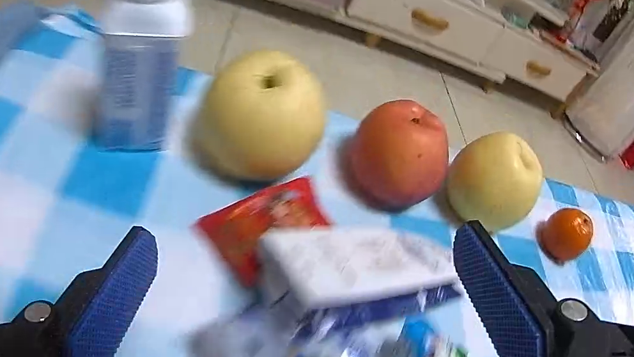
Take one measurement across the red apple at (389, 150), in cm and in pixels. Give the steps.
Real size ≈ 7.3 cm
Opposite edges: (356, 128), (441, 185)
Size in the image = √((441 - 356)² + (185 - 128)²) = 102 px
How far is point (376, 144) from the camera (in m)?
0.263
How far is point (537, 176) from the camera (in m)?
0.269
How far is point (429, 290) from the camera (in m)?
0.197
